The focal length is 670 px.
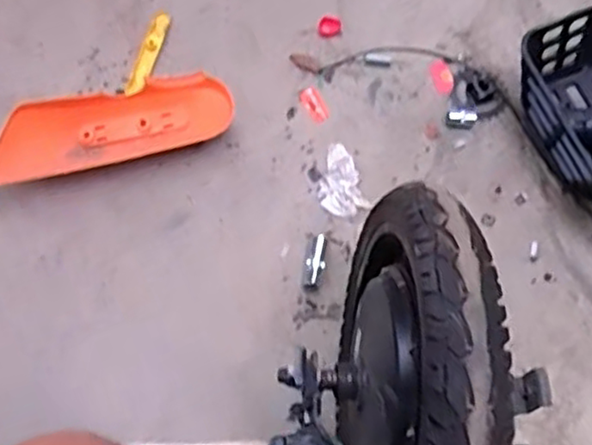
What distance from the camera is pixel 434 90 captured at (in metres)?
1.00

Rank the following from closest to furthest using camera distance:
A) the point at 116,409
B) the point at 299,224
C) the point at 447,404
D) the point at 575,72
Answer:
1. the point at 447,404
2. the point at 116,409
3. the point at 299,224
4. the point at 575,72

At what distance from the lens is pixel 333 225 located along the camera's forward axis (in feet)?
3.02

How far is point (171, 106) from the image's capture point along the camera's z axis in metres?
0.91

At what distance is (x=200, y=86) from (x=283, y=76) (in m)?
0.13

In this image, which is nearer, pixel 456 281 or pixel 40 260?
pixel 456 281

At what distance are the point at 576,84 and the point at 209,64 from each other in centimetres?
55.0

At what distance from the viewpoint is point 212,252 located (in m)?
0.89

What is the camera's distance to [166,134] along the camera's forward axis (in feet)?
3.00

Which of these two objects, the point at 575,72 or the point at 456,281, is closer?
the point at 456,281

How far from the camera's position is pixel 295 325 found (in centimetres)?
87.8

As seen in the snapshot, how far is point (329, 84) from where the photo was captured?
98.3 cm

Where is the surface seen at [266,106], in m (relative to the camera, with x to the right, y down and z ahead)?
(-0.043, -0.166, 0.955)

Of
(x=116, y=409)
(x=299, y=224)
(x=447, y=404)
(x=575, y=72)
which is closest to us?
(x=447, y=404)

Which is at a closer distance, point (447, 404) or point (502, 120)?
point (447, 404)

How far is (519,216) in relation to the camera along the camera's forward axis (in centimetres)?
96.1

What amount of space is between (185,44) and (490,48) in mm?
460

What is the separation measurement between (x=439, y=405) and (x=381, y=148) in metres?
0.53

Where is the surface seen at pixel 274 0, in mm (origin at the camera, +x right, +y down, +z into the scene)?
(-33, -334, 999)

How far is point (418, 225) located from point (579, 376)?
1.514 feet

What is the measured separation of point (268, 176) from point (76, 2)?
0.38 m

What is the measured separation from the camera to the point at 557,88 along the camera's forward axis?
1023 mm

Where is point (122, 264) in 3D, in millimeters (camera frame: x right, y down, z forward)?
(-228, 55, 872)
